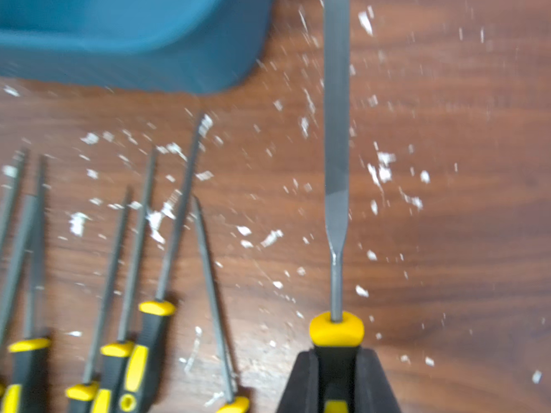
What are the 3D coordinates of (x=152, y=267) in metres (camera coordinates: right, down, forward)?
(-0.079, 0.037, 0.200)

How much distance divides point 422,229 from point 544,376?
9.5 cm

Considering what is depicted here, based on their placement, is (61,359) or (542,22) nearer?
(542,22)

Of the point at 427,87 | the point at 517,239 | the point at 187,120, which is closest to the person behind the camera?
the point at 517,239

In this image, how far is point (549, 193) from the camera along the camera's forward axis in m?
0.138

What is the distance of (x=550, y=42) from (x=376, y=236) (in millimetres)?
154

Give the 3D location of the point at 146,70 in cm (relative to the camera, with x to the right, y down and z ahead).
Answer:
(-6.6, -6.6, 16.0)

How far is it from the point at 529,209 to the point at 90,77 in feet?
0.893

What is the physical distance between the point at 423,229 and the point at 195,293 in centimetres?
14.6

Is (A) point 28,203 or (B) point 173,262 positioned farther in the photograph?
(A) point 28,203

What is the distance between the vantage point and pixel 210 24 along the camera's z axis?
134 millimetres

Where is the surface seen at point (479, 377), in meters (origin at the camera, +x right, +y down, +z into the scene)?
(0.111, 0.087, 0.137)

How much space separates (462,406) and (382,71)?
18.9cm

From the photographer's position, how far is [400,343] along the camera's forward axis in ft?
0.494

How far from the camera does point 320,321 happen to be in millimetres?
90

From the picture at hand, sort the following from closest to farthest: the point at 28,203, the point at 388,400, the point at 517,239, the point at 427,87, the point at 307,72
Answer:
the point at 388,400, the point at 517,239, the point at 427,87, the point at 307,72, the point at 28,203

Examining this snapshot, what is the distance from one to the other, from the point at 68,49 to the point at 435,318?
224 millimetres

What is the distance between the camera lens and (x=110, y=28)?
23.2 centimetres

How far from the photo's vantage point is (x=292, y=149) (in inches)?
7.19

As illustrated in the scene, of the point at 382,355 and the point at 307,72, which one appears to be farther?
the point at 307,72

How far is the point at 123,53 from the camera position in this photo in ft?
0.458

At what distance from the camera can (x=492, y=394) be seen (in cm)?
13.5

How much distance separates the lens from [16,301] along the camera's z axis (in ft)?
0.736
